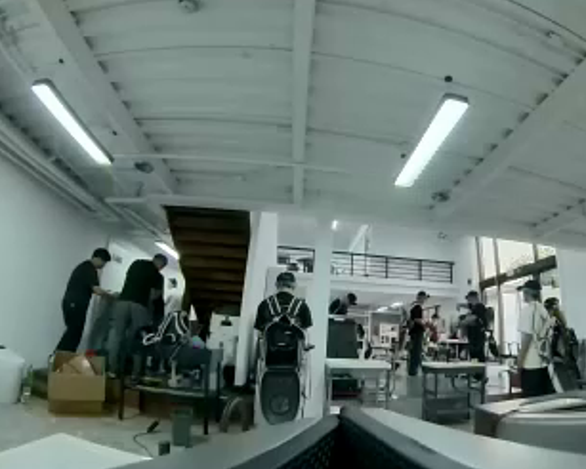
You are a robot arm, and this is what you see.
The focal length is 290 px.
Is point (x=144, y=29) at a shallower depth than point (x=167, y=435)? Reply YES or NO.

YES

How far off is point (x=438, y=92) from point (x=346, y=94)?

0.71 m

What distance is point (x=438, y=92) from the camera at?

1.94 m

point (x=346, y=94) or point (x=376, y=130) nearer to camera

point (x=346, y=94)

